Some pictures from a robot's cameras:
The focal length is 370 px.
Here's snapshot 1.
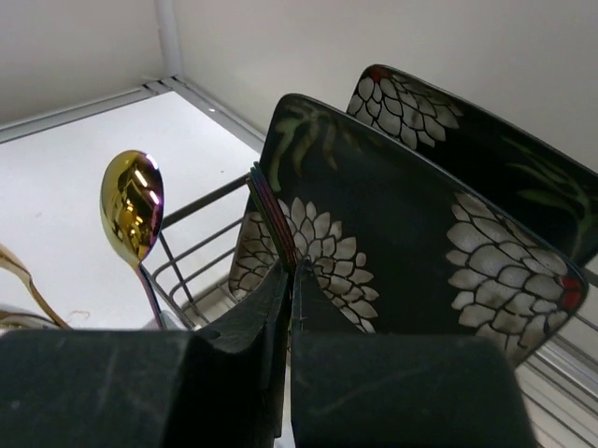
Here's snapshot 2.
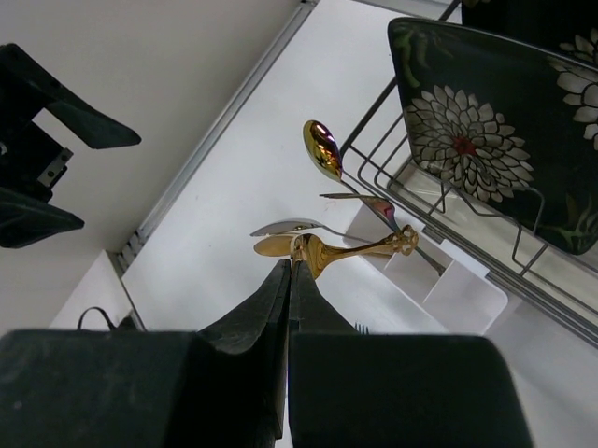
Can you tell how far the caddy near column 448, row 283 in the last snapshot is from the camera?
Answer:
About 30.0 cm.
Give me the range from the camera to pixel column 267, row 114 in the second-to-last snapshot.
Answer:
About 58.1 cm.
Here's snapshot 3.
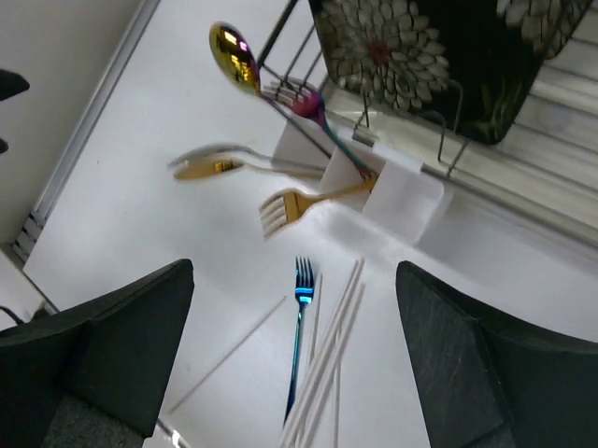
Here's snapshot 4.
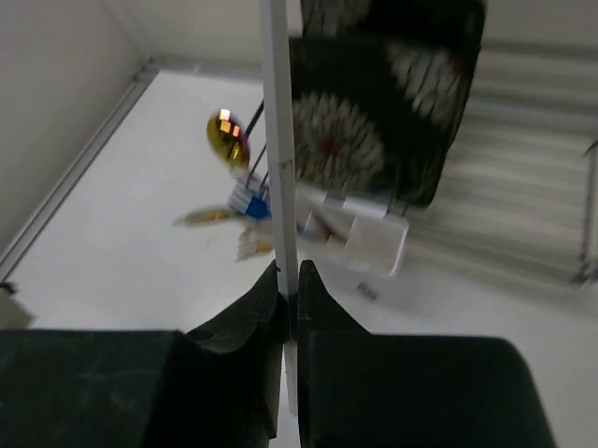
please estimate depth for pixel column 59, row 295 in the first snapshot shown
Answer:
About 35.9 cm.
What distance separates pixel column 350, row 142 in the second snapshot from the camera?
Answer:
About 37.9 cm.
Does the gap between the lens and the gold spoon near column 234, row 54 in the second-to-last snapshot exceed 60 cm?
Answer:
No.
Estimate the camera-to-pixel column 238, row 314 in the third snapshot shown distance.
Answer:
About 47.4 cm.
